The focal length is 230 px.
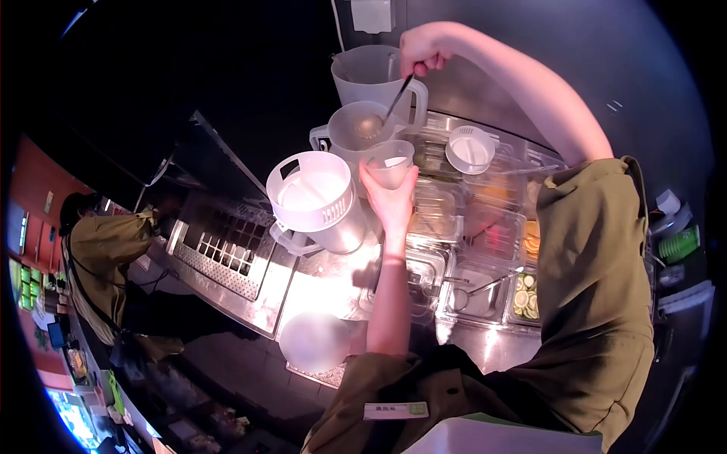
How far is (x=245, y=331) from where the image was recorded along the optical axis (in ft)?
3.481

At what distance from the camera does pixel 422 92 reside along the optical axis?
406mm

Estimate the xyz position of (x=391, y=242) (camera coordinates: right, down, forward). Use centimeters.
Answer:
(3.7, 2.1, 35.0)

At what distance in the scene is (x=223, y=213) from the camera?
2.177 feet

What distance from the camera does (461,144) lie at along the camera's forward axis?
570 mm

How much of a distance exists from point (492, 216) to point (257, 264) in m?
0.649

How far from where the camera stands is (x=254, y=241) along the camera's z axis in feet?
2.006

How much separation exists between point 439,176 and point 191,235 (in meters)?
0.833

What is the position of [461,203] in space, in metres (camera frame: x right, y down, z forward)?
(0.237, -0.061, 0.553)

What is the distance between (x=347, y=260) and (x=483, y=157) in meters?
0.456

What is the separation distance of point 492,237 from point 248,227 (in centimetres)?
67.9

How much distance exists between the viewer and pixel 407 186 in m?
0.348

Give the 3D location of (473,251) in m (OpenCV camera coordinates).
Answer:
(0.261, 0.056, 0.530)

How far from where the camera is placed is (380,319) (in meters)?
0.343

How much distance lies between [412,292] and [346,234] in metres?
0.200

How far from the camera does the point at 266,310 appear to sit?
0.549 m

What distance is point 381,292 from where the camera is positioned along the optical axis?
0.354 m
